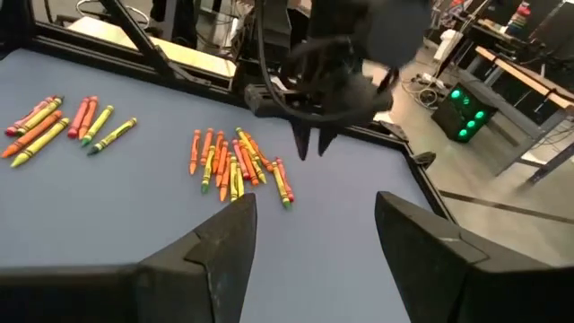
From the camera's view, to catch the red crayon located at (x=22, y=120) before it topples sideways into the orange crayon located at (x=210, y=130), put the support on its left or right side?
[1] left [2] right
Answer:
[2]
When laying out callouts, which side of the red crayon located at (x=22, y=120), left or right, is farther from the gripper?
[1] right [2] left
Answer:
[2]
